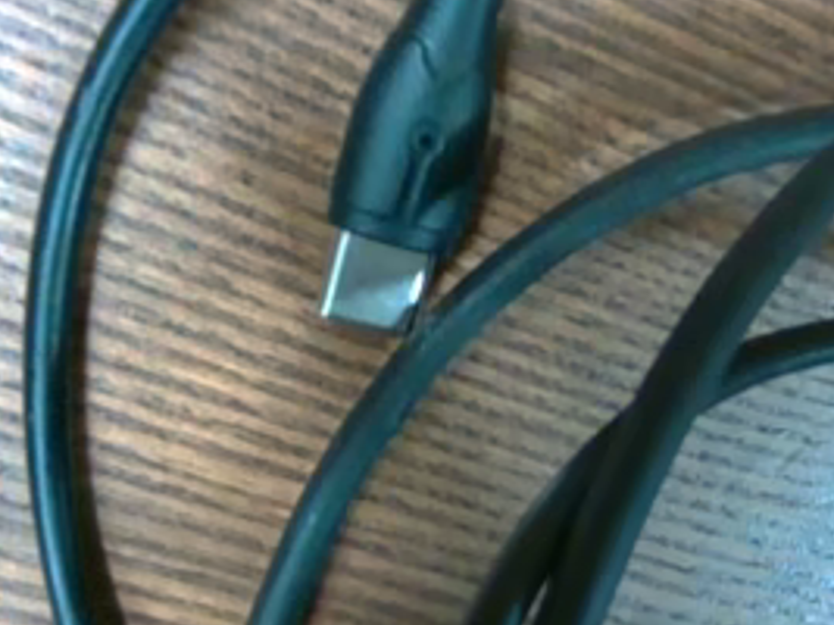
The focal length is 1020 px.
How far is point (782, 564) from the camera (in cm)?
10.3
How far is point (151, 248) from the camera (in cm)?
8.0
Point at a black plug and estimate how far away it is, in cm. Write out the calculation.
Position in the image: (417, 132)
Endpoints: (346, 128), (483, 162)
Span in the image = √((483 - 346)² + (162 - 128)²) = 141 px
Actual span ≈ 1.1 cm
Depth = focal length × actual span / span in the image = 1020 × 1.1 / 141 = 8.0 cm
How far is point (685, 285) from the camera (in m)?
0.092
